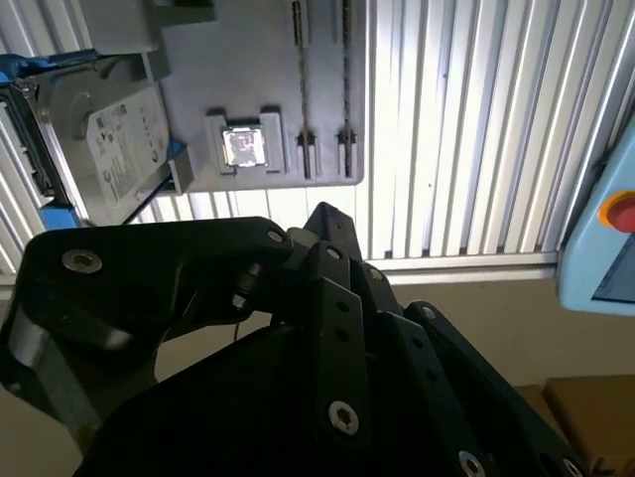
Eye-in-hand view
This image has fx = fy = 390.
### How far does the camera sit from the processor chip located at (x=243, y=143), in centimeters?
Estimated at 33.9 centimeters.

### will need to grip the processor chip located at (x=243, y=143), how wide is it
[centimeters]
I'd say 3.5 centimeters.

